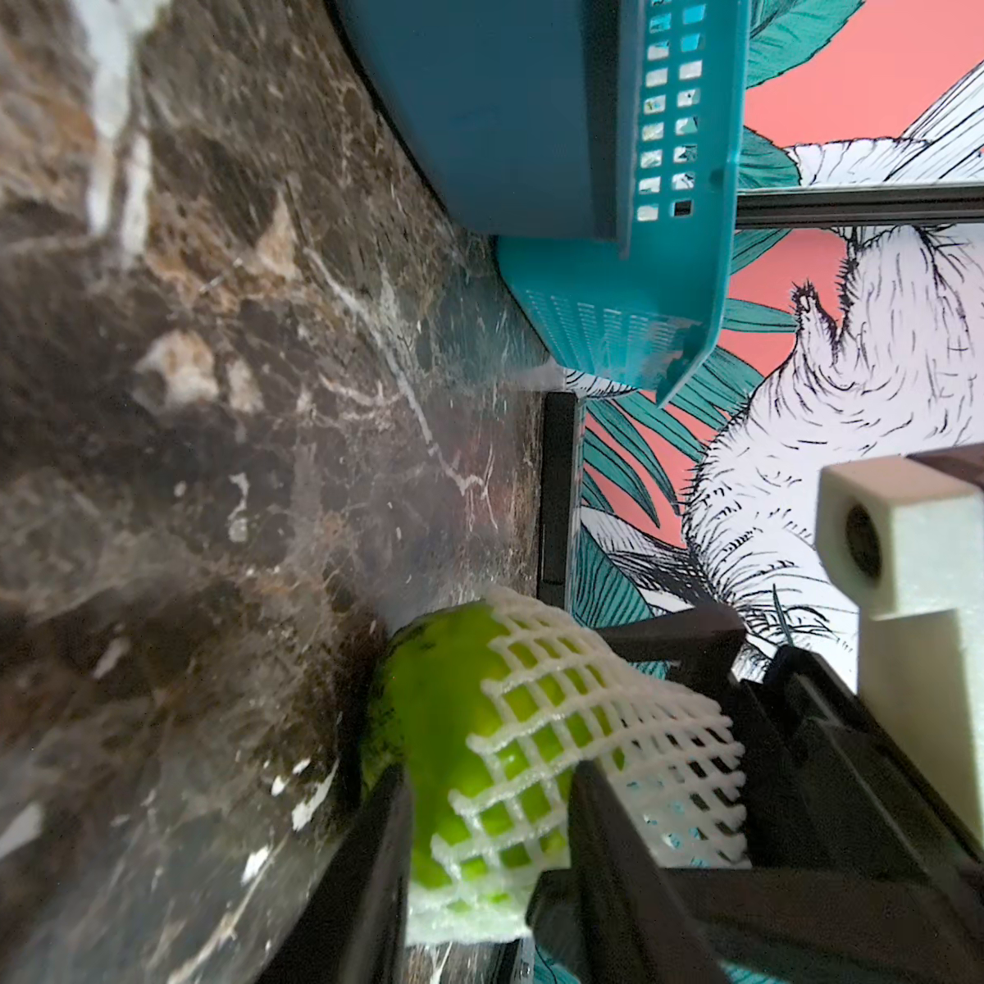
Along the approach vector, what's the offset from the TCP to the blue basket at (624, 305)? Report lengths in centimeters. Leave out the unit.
20
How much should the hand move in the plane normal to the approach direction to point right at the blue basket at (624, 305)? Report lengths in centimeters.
right: 6 / up: 4
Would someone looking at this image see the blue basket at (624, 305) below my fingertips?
no
